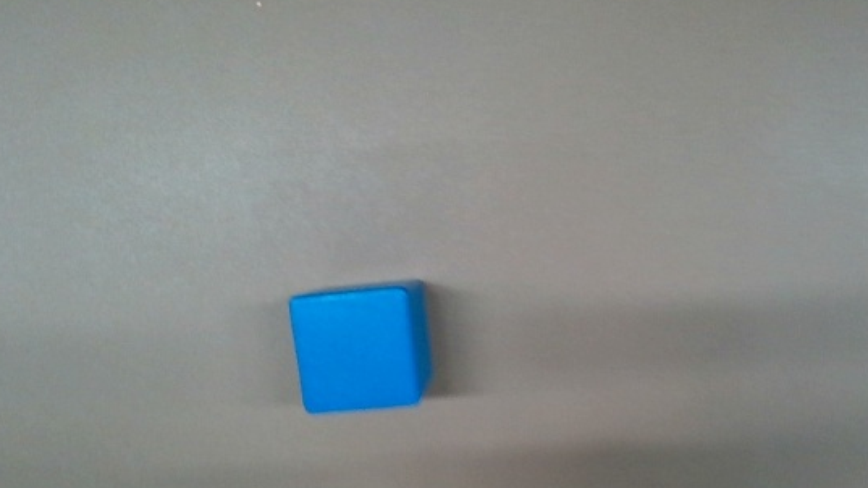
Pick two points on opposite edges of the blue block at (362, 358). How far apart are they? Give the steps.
Actual span ≈ 4.9 cm
Edge pixels: (355, 287), (368, 409)
Span in pixels = √((368 − 355)² + (409 − 287)²) = 123 px
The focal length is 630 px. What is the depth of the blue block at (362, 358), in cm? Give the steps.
Distance = focal length × actual span ÷ span in pixels = 630 × 4.9 ÷ 123 = 25.1 cm
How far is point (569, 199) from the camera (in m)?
0.29
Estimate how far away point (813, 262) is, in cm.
28.7
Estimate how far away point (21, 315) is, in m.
0.30
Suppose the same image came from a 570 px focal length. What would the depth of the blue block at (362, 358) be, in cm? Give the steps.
Distance = focal length × actual span ÷ span in pixels = 570 × 4.9 ÷ 123 = 22.7 cm
